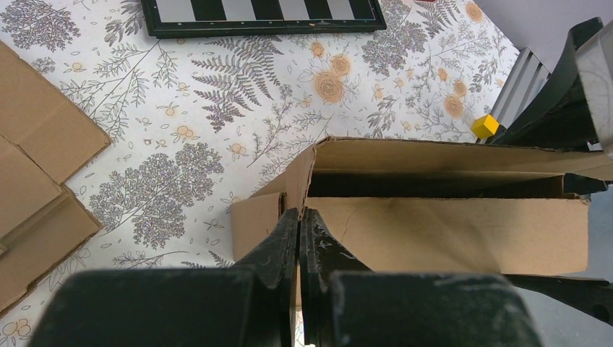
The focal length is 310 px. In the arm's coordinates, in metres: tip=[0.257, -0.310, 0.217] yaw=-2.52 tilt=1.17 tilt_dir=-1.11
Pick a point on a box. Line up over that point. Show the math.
Box: at (52, 139)
Spot straight below the gripper: (239, 240)
Offset right in the image ≈ -0.174 m
Offset up in the image ≈ 0.084 m
Image right, in the arm's axes = (cos(yaw), sin(yaw)) = (cos(-2.52), sin(-2.52)) = (-0.813, -0.582)
Image up, in the arm's axes = (-sin(yaw), cos(yaw)) = (0.582, -0.813)
Move = offset right * image right + offset up * image up = -0.174 * (-0.813, -0.582) + 0.084 * (0.582, -0.813) = (0.190, 0.033) m
Target = tip + move = (0.257, -0.310) + (0.190, 0.033) = (0.447, -0.277) m
Distance to move = sqrt(0.190^2 + 0.033^2) = 0.193 m
Lined up before the move (within 0.02 m)? 0.193 >= 0.02, so no
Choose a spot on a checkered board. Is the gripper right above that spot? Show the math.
Checkered board: at (179, 18)
Spot straight below the gripper: (239, 240)
Offset right in the image ≈ -0.083 m
Offset up in the image ≈ 0.235 m
Image right, in the arm's axes = (cos(yaw), sin(yaw)) = (cos(-2.52), sin(-2.52)) = (-0.813, -0.582)
Image up, in the arm's axes = (-sin(yaw), cos(yaw)) = (0.582, -0.813)
Move = offset right * image right + offset up * image up = -0.083 * (-0.813, -0.582) + 0.235 * (0.582, -0.813) = (0.204, -0.143) m
Target = tip + move = (0.257, -0.310) + (0.204, -0.143) = (0.461, -0.453) m
Distance to move = sqrt(0.204^2 + (-0.143)^2) = 0.249 m
Lined up (within 0.02 m)? 0.249 >= 0.02, so no
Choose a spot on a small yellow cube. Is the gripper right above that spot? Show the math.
Small yellow cube: at (486, 124)
Spot straight below the gripper: (239, 240)
Offset right in the image ≈ 0.365 m
Offset up in the image ≈ 0.184 m
Image right, in the arm's axes = (cos(yaw), sin(yaw)) = (cos(-2.52), sin(-2.52)) = (-0.813, -0.582)
Image up, in the arm's axes = (-sin(yaw), cos(yaw)) = (0.582, -0.813)
Move = offset right * image right + offset up * image up = 0.365 * (-0.813, -0.582) + 0.184 * (0.582, -0.813) = (-0.190, -0.362) m
Target = tip + move = (0.257, -0.310) + (-0.190, -0.362) = (0.067, -0.672) m
Distance to move = sqrt((-0.190)^2 + (-0.362)^2) = 0.409 m
Lined up (within 0.02 m)? 0.409 >= 0.02, so no
